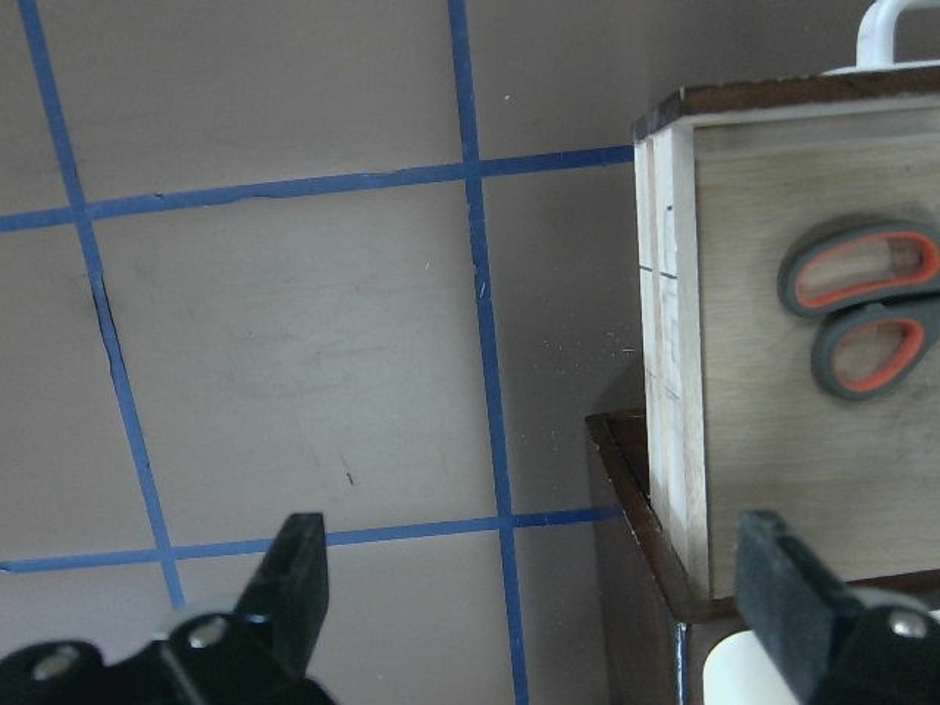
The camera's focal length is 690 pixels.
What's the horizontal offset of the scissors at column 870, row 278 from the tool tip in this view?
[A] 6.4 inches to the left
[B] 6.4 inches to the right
B
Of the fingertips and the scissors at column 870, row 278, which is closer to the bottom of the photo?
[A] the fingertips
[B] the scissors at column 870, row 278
A
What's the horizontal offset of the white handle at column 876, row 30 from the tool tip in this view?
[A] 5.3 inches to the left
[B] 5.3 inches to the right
B
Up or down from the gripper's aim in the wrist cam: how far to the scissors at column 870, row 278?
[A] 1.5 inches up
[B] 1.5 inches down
A
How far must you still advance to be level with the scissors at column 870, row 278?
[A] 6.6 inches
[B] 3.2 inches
A
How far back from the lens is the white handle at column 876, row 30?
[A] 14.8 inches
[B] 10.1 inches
B
